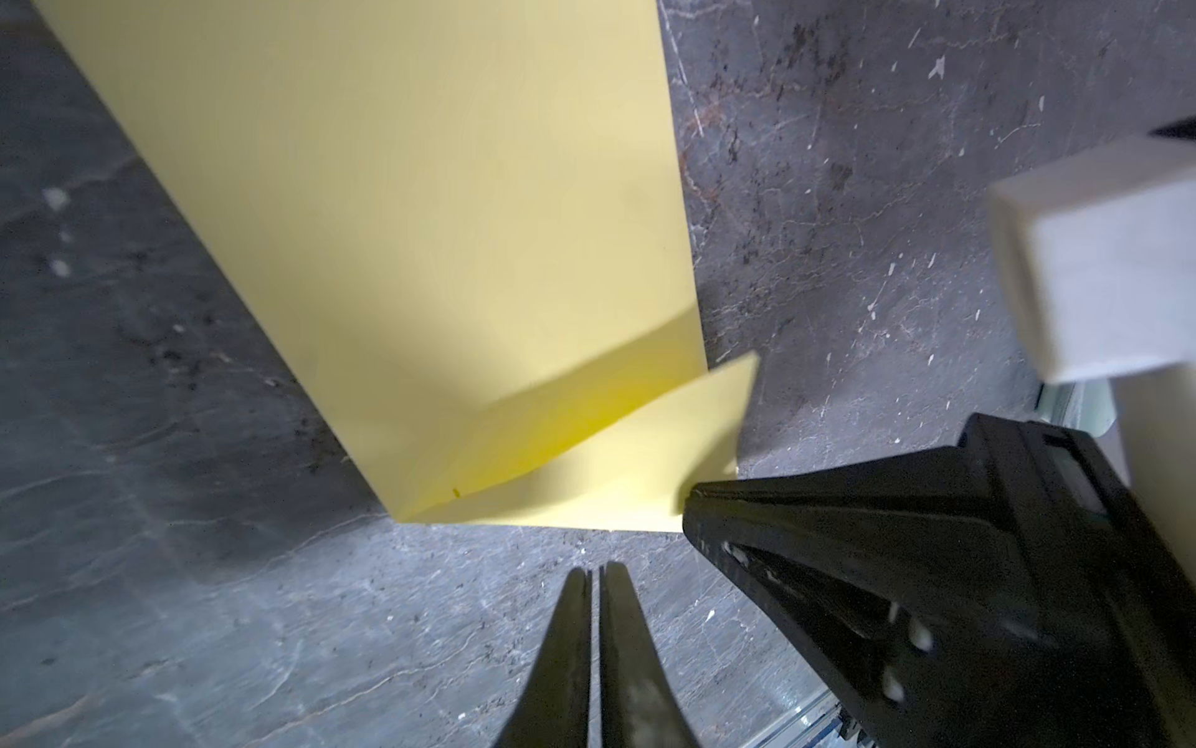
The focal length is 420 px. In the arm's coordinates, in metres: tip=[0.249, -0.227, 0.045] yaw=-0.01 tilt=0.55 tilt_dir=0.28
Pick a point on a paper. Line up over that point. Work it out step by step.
Paper: at (413, 167)
Spot straight below the gripper: (537, 515)
Offset right in the picture ~ -0.022 m
Offset up in the picture ~ 0.085 m
Picture right, in the arm's axes = (cos(yaw), sin(yaw)) = (cos(-0.01), sin(-0.01)) = (1.000, -0.010)
Picture up, in the arm's axes = (-sin(yaw), cos(yaw)) = (0.010, 1.000)
Move = offset right * picture right + offset up * picture up = -0.022 * (1.000, -0.010) + 0.085 * (0.010, 1.000) = (-0.021, 0.085) m
Goal = tip + move = (0.249, -0.227) + (-0.021, 0.085) = (0.228, -0.142) m
Length of the move = sqrt((-0.021)**2 + 0.085**2) = 0.088 m
Lined up to begin with (within 0.02 m)? 0.088 >= 0.02, so no
